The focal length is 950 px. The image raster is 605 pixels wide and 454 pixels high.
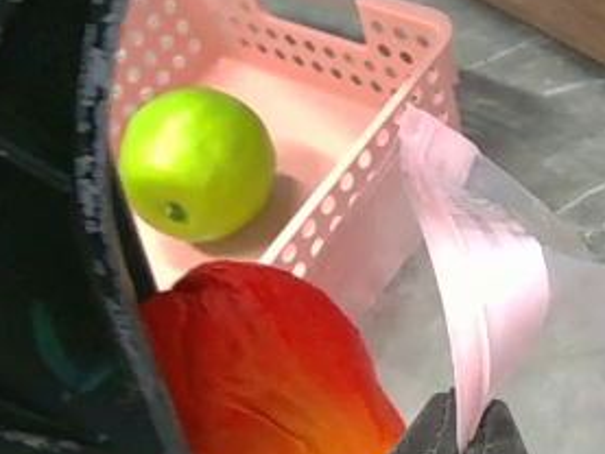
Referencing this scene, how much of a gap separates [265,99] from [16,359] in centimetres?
46.9

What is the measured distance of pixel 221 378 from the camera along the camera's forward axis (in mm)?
177

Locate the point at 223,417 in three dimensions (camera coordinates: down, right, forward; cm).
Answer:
(3.4, -1.3, 17.4)

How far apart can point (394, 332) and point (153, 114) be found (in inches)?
6.45

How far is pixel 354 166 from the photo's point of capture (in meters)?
0.45

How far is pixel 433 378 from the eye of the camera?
454mm

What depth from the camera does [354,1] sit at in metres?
0.51

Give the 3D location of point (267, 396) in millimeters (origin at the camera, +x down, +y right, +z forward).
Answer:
(31, -6, 176)

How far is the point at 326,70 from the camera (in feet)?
1.88

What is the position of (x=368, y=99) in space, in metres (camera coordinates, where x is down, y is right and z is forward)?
(-0.074, 0.040, 0.567)

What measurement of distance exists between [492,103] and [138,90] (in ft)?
0.70

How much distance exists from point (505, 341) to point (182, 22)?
19.96 inches

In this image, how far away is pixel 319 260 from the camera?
1.468ft

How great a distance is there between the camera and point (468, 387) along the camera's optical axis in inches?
4.91

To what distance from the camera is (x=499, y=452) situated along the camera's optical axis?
11.1cm

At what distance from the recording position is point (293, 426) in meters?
0.17
